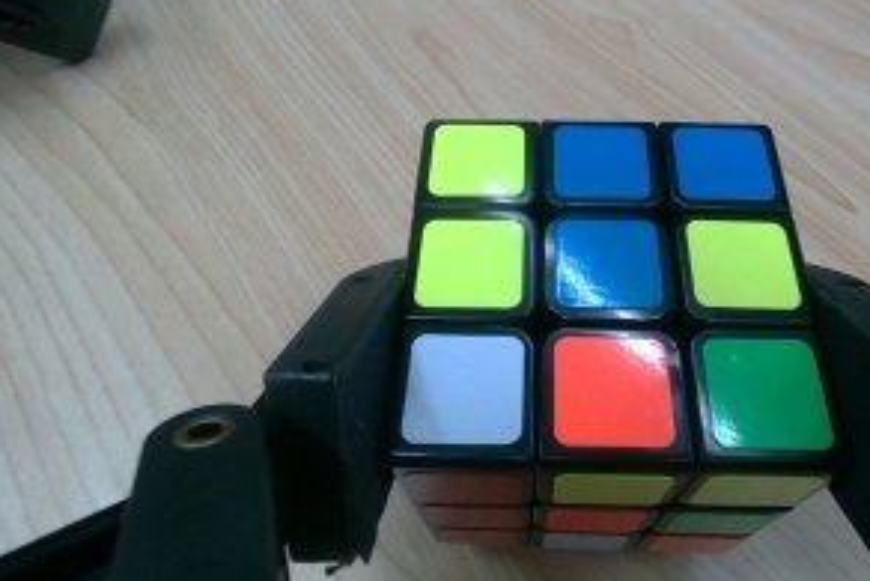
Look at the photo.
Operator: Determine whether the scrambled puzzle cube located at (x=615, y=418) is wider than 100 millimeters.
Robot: no
